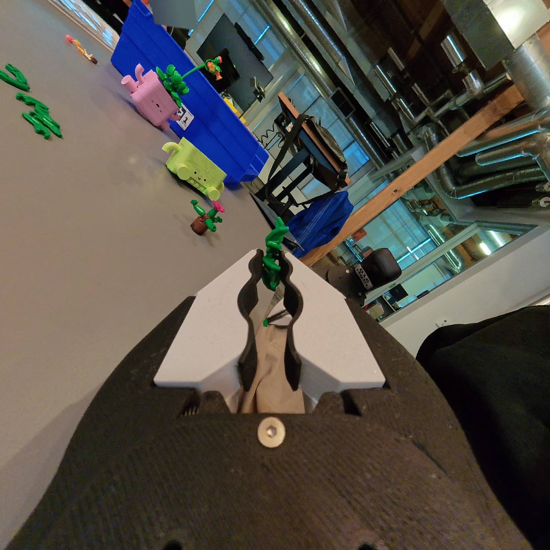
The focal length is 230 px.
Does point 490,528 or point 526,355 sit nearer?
point 490,528

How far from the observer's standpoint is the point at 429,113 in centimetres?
330.7

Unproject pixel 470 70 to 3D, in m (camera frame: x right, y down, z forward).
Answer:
(1.839, -1.922, 2.167)

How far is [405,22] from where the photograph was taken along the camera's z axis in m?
2.93

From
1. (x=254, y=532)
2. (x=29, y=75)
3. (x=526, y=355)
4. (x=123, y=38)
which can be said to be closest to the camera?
(x=254, y=532)

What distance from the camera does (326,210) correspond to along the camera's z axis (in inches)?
77.68

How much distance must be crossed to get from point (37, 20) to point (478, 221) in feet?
14.44

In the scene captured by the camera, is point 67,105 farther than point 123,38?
No

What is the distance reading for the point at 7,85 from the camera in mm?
161

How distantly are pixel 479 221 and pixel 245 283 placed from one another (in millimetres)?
4368

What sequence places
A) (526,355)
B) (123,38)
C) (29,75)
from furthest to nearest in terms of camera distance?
(123,38) → (526,355) → (29,75)

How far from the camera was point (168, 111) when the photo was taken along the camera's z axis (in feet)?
1.14

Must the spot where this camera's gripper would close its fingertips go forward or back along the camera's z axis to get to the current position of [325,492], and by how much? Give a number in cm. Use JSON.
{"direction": "back", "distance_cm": 11.1}

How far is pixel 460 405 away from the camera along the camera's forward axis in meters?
0.25

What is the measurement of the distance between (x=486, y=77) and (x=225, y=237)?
353.9cm

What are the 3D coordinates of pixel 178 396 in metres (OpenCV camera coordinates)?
(-0.025, 0.032, 0.061)

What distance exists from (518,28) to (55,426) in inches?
121.57

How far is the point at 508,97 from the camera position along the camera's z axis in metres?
2.19

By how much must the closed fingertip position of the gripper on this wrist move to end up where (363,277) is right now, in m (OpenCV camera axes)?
(0.135, 0.019, 0.200)

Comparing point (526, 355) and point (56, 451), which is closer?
point (56, 451)

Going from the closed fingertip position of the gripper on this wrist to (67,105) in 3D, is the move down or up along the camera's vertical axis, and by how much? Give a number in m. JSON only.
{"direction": "up", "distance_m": 0.136}

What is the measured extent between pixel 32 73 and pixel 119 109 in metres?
0.11

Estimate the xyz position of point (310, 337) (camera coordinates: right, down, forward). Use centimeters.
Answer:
(1.2, 2.1, 7.7)

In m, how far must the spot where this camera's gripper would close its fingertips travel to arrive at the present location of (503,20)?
2.94

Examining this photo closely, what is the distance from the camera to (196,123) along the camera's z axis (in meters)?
0.42

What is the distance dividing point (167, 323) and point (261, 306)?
17.3 centimetres

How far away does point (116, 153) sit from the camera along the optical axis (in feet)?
0.71
